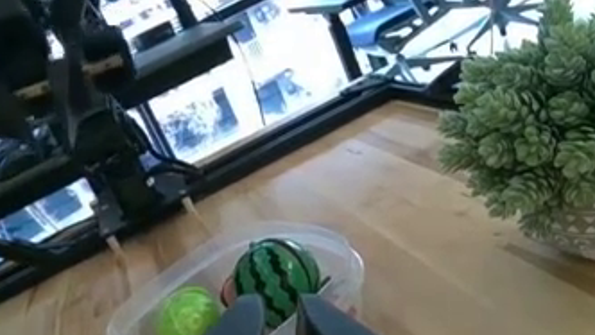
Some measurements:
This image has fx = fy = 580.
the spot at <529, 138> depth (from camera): 326 mm
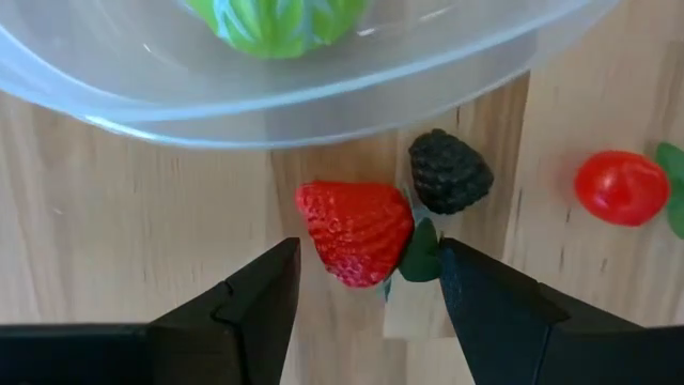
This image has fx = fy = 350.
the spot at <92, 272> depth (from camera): 116 mm
